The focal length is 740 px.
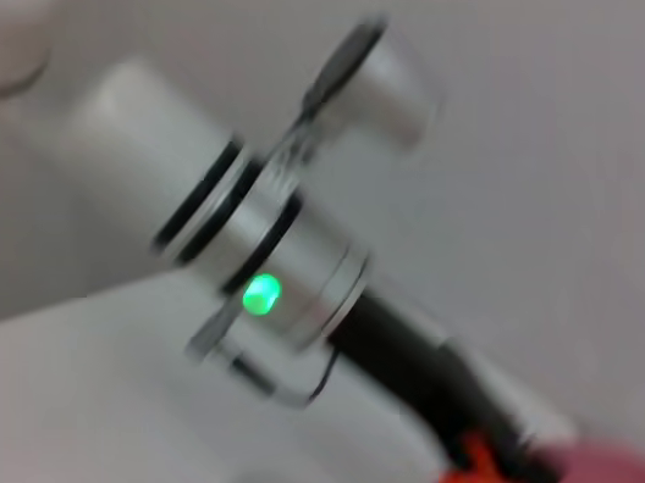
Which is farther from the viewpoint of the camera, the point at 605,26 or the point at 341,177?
the point at 341,177

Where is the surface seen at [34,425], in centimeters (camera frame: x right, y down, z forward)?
(-19.9, 12.7, 51.9)

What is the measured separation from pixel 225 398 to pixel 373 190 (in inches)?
11.20

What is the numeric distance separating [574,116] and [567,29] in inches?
2.76

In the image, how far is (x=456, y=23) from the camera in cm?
65.4

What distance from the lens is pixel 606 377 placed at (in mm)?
669

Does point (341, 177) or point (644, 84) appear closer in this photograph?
point (644, 84)

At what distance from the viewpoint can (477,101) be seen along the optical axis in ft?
2.185

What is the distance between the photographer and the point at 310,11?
2.480 ft

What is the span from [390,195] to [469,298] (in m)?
0.132

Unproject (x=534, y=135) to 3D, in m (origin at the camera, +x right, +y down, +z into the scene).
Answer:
(0.184, -0.092, 0.642)

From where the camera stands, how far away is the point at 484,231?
70.8cm

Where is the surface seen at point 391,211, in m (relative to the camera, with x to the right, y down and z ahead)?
(0.072, -0.031, 0.773)

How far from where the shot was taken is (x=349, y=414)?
618mm

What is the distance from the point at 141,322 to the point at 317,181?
0.271 meters

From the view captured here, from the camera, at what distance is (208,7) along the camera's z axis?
0.846 meters

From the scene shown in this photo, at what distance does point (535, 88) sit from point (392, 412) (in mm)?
303

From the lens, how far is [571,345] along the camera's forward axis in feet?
2.252

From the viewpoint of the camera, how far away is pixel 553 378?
2.321ft

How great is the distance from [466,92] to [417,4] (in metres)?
0.091
